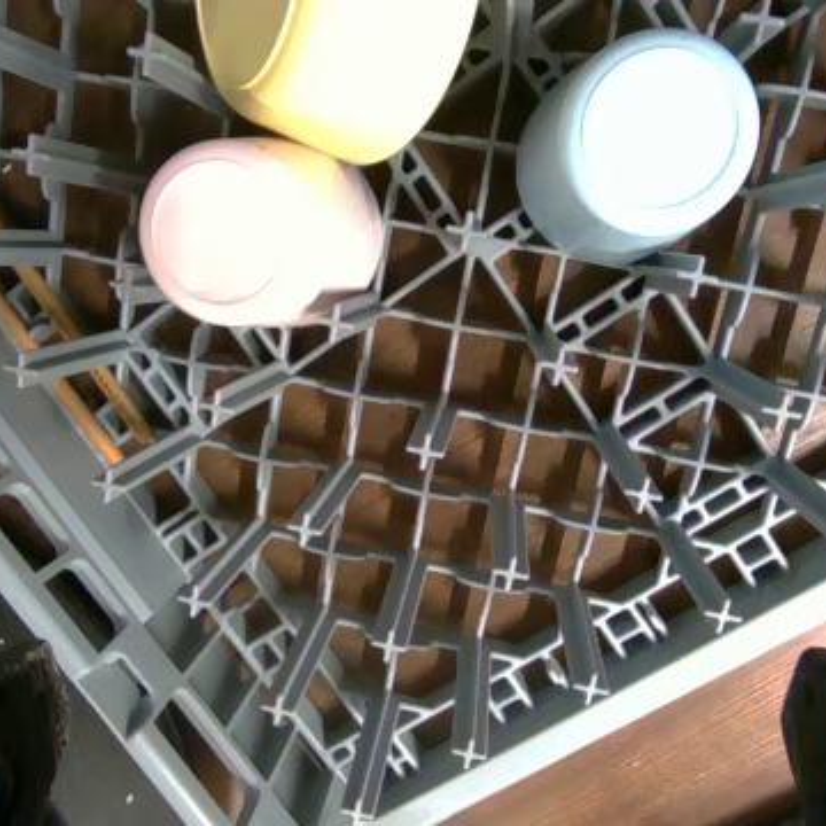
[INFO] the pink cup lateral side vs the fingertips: left
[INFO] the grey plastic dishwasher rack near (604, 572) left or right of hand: right
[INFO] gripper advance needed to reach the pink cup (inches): 6.4
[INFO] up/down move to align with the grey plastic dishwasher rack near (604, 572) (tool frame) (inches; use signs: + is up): -5.7
